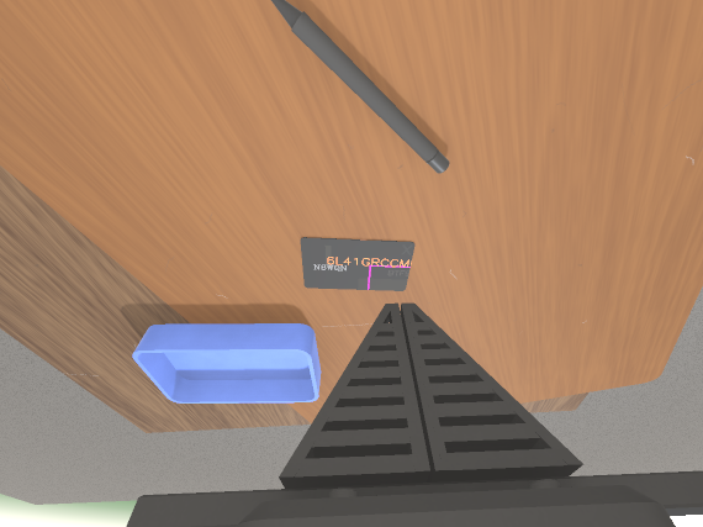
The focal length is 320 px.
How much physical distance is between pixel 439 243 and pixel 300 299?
0.424 feet

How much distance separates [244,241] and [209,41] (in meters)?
0.125

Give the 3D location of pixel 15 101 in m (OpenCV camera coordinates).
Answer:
(-0.181, -0.088, 0.178)

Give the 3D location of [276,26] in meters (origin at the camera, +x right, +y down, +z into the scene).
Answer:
(-0.035, -0.113, 0.150)

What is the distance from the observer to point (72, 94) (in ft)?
0.573

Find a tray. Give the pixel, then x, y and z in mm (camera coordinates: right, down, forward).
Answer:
[232,368], at (-129, 113, 358)

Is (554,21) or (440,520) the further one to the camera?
(554,21)

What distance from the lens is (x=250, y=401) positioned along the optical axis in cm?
35.7

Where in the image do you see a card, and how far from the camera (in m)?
(355, 263), 0.252 m

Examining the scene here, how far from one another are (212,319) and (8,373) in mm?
2683

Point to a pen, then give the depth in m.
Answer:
[358,82], 0.156 m

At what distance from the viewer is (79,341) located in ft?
1.093

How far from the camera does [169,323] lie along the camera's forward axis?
1.023 ft

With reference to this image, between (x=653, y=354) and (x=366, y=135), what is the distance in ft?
1.297

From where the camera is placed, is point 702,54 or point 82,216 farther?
point 82,216

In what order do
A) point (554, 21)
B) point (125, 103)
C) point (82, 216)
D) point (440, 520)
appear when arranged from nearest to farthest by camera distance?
point (440, 520) → point (554, 21) → point (125, 103) → point (82, 216)

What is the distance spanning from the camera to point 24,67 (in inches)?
6.56

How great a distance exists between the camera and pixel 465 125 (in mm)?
178

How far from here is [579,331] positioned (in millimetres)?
309

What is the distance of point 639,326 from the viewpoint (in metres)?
0.302
